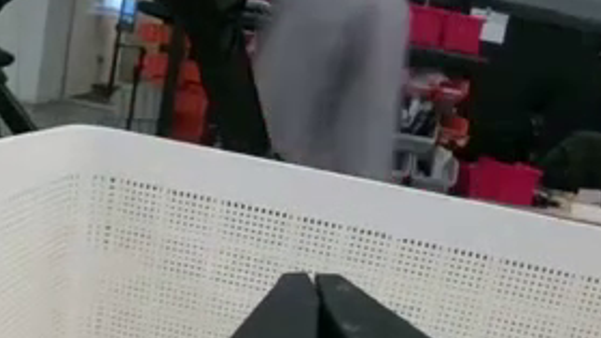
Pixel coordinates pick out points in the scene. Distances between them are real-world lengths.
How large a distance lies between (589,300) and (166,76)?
2.308 m

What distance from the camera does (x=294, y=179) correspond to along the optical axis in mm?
377

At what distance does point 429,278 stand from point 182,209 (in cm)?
13.7

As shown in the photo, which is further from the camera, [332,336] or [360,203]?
[360,203]

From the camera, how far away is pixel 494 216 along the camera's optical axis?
374 mm

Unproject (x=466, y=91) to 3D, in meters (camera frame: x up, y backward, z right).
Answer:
(0.249, -2.324, 0.530)

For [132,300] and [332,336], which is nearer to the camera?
[332,336]

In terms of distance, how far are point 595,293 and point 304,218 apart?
0.154 meters

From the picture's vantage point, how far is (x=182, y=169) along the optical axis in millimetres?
376

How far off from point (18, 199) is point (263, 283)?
0.137 m

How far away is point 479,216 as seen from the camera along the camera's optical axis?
14.72 inches

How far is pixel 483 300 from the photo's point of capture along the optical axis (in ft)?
1.226

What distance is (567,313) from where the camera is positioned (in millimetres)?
371

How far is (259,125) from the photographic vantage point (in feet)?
2.238

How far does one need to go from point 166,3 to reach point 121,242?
0.953 ft

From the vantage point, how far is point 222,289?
1.236 ft

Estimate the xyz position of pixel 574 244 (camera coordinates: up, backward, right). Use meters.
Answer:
(-0.039, -0.372, 0.140)

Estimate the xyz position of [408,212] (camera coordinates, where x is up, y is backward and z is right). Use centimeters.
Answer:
(-2.3, -37.9, 5.6)

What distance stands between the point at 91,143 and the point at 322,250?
0.453 feet

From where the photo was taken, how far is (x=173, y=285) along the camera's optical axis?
1.239ft

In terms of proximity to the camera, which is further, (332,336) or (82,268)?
(82,268)
